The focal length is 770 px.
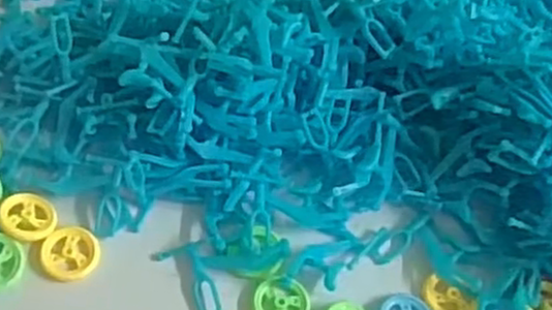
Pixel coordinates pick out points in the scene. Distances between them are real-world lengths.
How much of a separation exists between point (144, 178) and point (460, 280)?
0.173 metres

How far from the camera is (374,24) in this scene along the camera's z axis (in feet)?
1.367

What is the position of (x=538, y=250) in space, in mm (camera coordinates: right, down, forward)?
(135, 50, 403)

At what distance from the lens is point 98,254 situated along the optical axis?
0.390m

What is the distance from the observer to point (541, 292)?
40.0 centimetres

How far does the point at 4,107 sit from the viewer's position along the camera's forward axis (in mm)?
416

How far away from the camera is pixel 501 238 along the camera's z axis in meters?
0.412

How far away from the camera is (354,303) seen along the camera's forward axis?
0.395 meters

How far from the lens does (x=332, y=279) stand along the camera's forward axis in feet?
1.286

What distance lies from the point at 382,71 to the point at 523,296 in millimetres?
145

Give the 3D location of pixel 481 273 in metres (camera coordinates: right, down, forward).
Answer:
(0.107, 0.062, 0.406)

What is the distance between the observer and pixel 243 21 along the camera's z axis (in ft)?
1.303

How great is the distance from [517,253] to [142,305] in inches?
7.75

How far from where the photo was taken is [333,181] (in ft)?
1.379

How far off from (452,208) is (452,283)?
0.136 feet

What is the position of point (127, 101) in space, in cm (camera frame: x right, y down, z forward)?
(-7.9, -2.8, 40.4)
